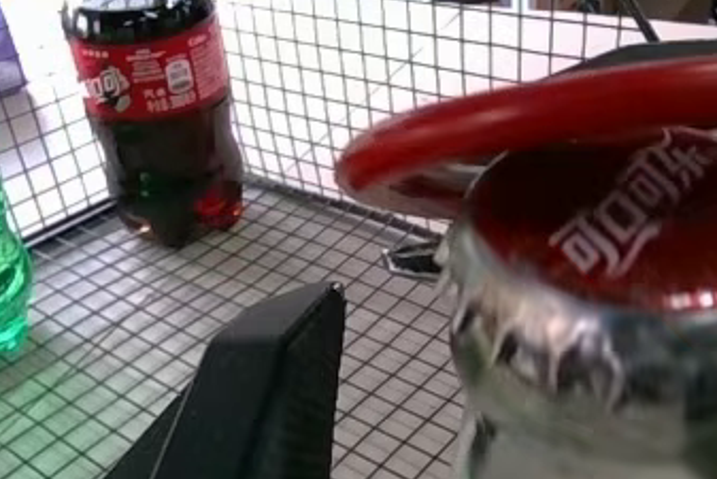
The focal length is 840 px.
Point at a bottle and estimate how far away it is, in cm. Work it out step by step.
Pixel: (139, 15)
Opposite edges: (80, 72), (220, 34)
Apparent span = √((220 − 80)² + (72 − 34)²) = 145 px
Physical span ≈ 5.6 cm
Depth = focal length × physical span ÷ apparent span = 840 × 5.6 ÷ 145 = 32.4 cm
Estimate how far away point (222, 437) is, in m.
0.07
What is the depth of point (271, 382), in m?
0.07
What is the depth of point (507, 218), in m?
0.07
